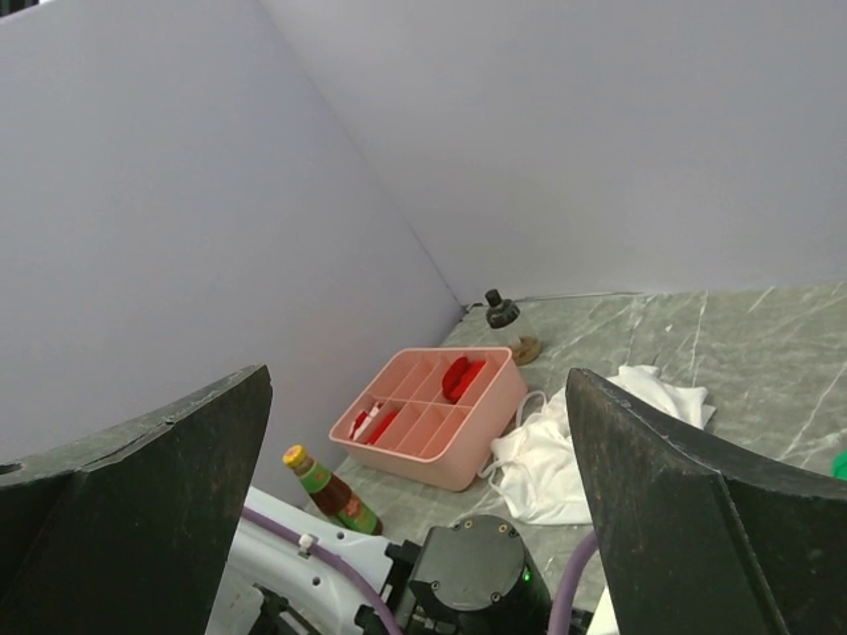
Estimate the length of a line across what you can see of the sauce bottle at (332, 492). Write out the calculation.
True size ≈ 4.8 cm
Opposite edges: (318, 507), (343, 482)
Apparent size = √((343 − 318)² + (507 − 482)²) = 35 px
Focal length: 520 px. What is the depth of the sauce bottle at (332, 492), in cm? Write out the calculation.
Distance = focal length × true size ÷ apparent size = 520 × 4.8 ÷ 35 = 71.3 cm
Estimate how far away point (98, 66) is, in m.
0.795
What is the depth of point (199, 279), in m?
0.884
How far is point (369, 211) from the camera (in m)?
1.117
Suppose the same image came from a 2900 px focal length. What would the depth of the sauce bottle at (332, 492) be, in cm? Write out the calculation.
Distance = focal length × true size ÷ apparent size = 2900 × 4.8 ÷ 35 = 397.7 cm
